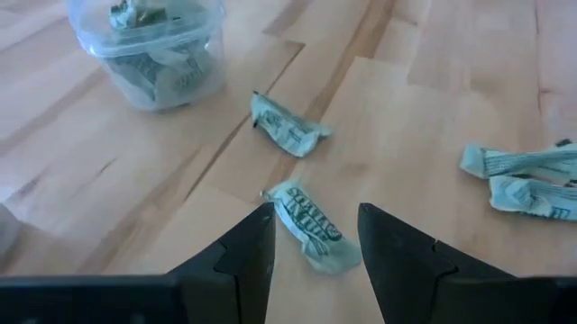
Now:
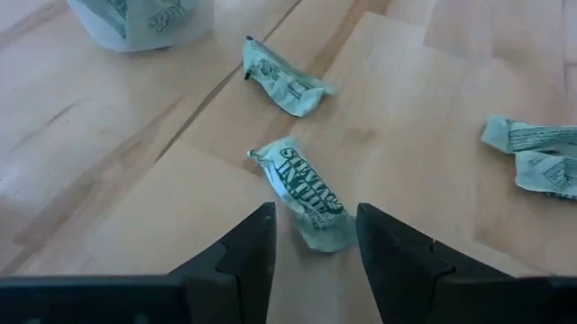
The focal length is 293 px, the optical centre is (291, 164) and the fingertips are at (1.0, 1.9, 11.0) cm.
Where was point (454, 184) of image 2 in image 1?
[436, 208]
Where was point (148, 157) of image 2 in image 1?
[176, 199]
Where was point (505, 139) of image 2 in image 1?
[481, 166]
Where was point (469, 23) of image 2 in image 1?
[449, 59]
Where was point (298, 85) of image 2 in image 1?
[298, 130]
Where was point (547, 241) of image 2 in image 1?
[520, 254]
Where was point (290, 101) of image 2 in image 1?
[292, 144]
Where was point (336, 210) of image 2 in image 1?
[336, 237]
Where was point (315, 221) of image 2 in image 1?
[318, 248]
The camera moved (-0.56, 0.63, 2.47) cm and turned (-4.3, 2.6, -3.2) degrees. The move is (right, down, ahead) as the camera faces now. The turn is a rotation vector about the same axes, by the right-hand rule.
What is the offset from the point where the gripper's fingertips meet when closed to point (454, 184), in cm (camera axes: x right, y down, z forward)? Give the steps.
Match in image 1: (436, 208)
Lens distortion: small
Without the rotation = (436, 208) rotated by (4.3, -2.6, 3.2) degrees = (417, 192)
Parallax in x = 417 - 454 = -37 px
Pixels from centre = 417 - 291 = 126 px
Depth = (focal length · move right - pixels from centre · move ahead) / parallax = (293 · (-0.56) - 126 · 2.47) / (-37) = (-164.08 - 311.22) / (-37) = -475.3 / (-37) = 12.8 cm
Right of the camera = (x - centre x) · depth / focal length = (454 - 291) · 12.8 / 293 = 7.1 cm
Down from the camera = (y - centre y) · depth / focal length = (184 - 164) · 12.8 / 293 = 0.9 cm
From the fingertips = (right, down, depth) - fingertips = (7.1, 0.9, 12.8) - (1.0, 1.9, 11.0) = (6.1, -1.0, 1.8) cm
Between the fingers? no
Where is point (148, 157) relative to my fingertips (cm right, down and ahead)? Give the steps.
Match in image 1: (176, 199)
Lens distortion: small
Without the rotation = (176, 199) rotated by (4.3, -2.6, 3.2) degrees = (160, 170)
Parallax in y = 170 - 157 = 13 px
Pixels from centre = 170 - 164 = 6 px
Depth = (focal length · move down - pixels from centre · move ahead) / parallax = (293 · 0.63 - 6 · 2.47) / 13 = (184.59 - 14.82) / 13 = 169.77 / 13 = 13.1 cm
Right of the camera = (x - centre x) · depth / focal length = (148 - 291) · 13.1 / 293 = -6.4 cm
Down from the camera = (y - centre y) · depth / focal length = (157 - 164) · 13.1 / 293 = -0.3 cm
From the fingertips = (right, down, depth) - fingertips = (-6.4, -0.3, 13.1) - (1.0, 1.9, 11.0) = (-7.4, -2.2, 2.1) cm
Between the fingers? no
